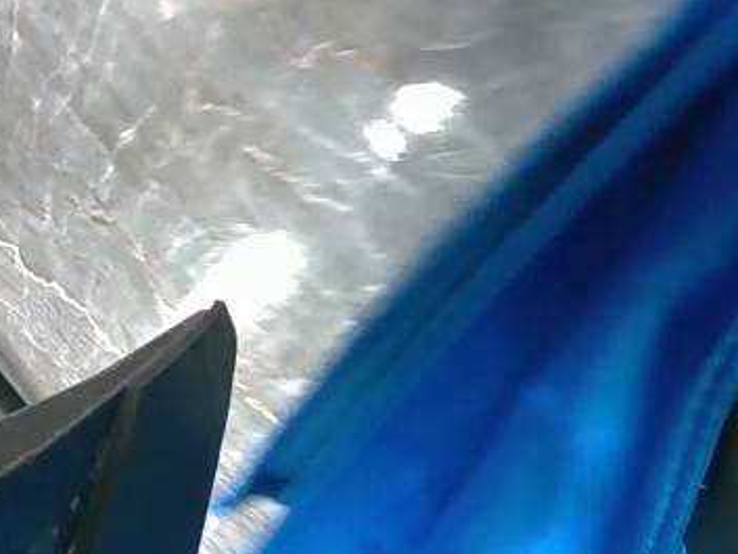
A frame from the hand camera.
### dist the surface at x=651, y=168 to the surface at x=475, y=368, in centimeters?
Around 5.6 cm, point to point.

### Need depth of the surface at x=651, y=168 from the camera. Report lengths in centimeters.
Estimated at 14.5 cm.

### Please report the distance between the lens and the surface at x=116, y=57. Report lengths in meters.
It's about 0.209 m away.

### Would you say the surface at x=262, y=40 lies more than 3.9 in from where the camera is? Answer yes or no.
yes

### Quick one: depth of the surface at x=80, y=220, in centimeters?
23.3 cm.

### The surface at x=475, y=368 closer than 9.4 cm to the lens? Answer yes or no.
no

